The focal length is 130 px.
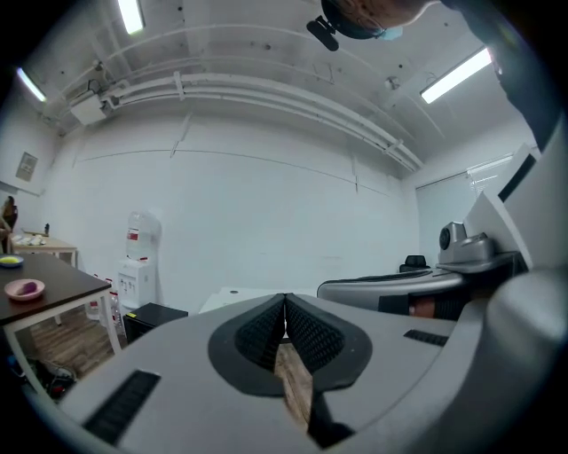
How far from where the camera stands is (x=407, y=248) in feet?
6.542

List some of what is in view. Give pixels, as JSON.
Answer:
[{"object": "black cabinet", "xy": [156, 316]}, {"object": "brown table", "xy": [54, 285]}, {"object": "pink plate", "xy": [25, 288]}, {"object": "water dispenser", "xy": [138, 256]}]

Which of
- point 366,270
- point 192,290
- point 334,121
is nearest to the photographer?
point 192,290

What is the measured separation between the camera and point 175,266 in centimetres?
111.4

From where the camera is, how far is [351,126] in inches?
53.10

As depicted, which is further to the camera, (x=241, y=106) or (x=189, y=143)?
(x=241, y=106)

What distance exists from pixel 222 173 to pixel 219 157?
0.689 ft

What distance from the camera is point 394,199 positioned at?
1.998 meters

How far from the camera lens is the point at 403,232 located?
6.524 ft

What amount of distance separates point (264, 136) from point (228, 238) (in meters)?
1.289

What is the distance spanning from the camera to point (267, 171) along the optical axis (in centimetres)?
144.0

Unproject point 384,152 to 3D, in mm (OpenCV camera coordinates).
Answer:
(1544, -1151, 1598)

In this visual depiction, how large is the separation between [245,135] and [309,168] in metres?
0.892

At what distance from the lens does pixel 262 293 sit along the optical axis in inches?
40.37

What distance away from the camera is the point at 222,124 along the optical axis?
1.354m

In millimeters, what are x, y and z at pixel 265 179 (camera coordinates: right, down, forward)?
(-193, -540, 1426)

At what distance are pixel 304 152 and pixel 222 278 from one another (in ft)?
5.841

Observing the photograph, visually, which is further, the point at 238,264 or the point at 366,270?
the point at 366,270
